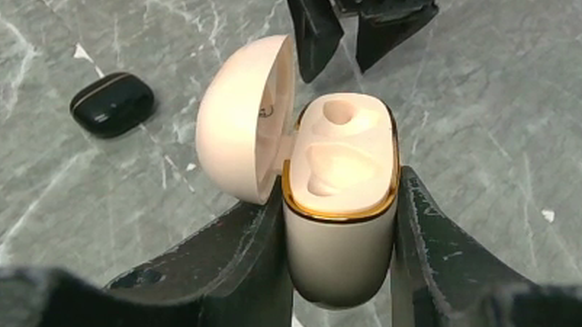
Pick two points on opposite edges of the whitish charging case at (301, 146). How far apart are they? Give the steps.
Actual size ≈ 5.2 cm
Edge pixels: (231, 57), (390, 259)
Apparent size = √((390 − 231)² + (259 − 57)²) = 257 px
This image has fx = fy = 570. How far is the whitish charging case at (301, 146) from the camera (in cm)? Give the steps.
Depth = focal length × actual size ÷ apparent size = 570 × 5.2 ÷ 257 = 11.5 cm
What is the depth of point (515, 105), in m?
0.453
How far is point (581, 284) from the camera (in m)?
0.349
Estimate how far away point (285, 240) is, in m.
0.110
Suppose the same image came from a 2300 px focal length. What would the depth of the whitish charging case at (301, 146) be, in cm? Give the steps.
Depth = focal length × actual size ÷ apparent size = 2300 × 5.2 ÷ 257 = 46.5 cm
